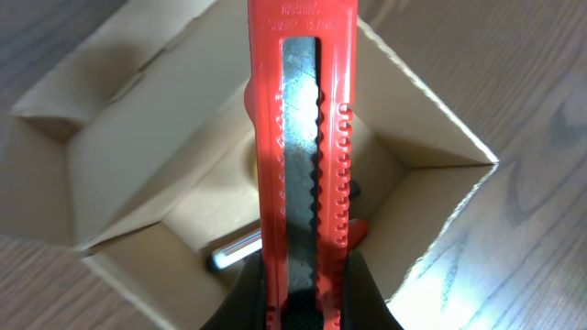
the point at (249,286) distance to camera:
0.071 metres
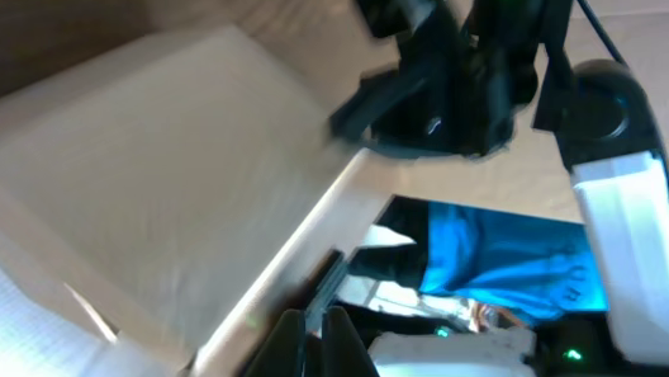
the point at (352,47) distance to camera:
0.708 metres
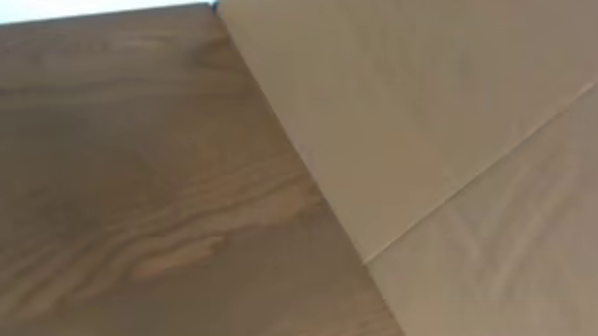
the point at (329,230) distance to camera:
0.771 metres
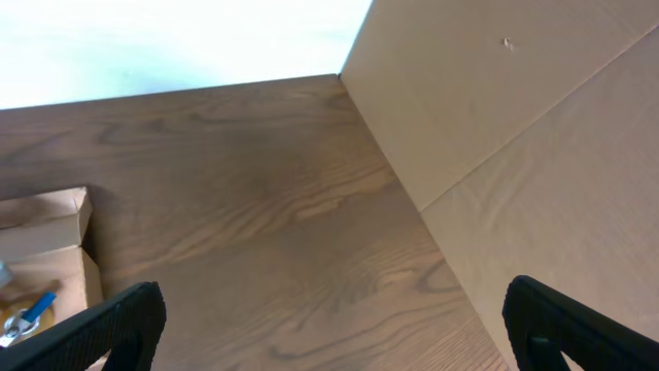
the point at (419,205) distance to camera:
0.740 metres
